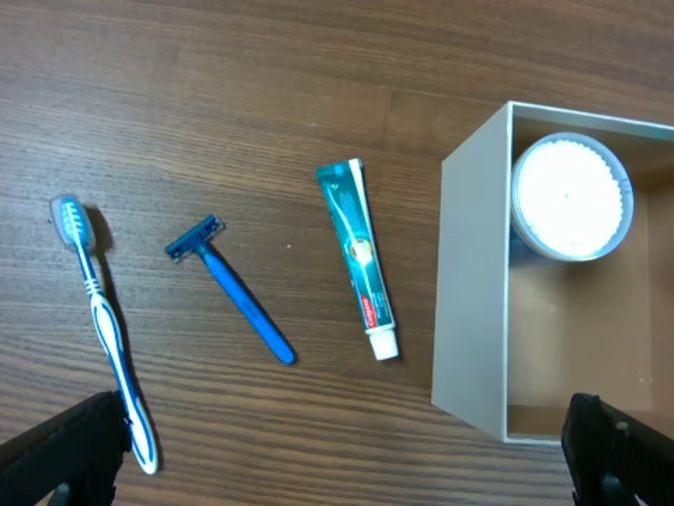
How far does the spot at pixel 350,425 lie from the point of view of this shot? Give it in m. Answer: 0.32 metres.
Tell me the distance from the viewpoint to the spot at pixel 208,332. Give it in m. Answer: 0.31 metres.
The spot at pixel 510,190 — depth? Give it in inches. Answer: 11 inches.
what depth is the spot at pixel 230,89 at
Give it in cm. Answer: 34 centimetres.
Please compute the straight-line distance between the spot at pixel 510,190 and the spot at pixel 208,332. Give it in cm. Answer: 22 centimetres.
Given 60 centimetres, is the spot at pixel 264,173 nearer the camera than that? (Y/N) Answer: Y.
